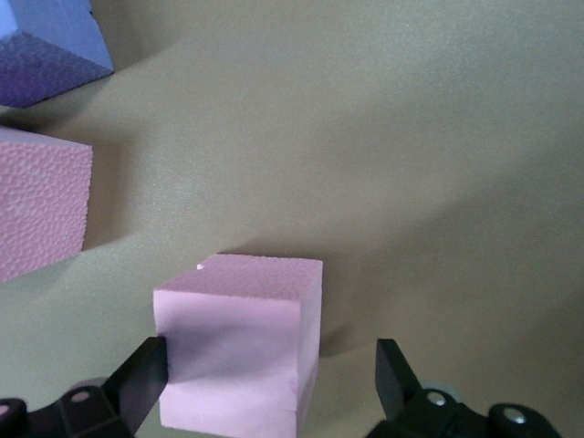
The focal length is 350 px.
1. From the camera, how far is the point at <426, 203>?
18.1 centimeters.
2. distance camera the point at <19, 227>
15.0 centimeters.
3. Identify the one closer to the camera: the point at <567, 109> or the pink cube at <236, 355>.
The pink cube at <236, 355>.
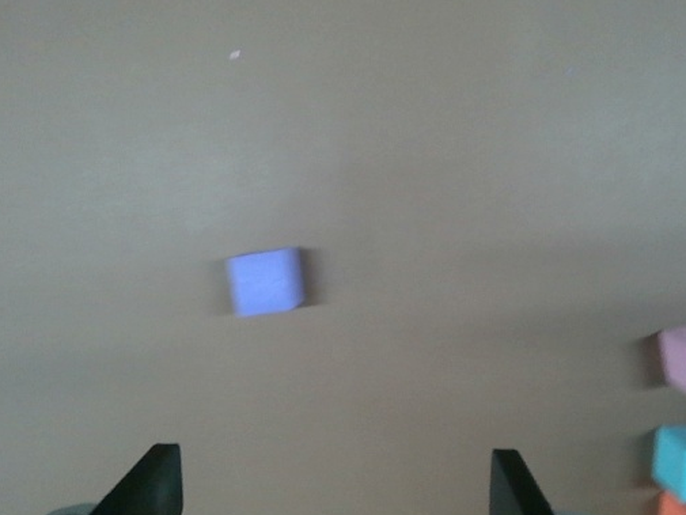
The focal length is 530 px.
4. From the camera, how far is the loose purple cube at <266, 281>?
53.7 centimeters.
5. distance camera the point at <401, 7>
56.1 centimeters.
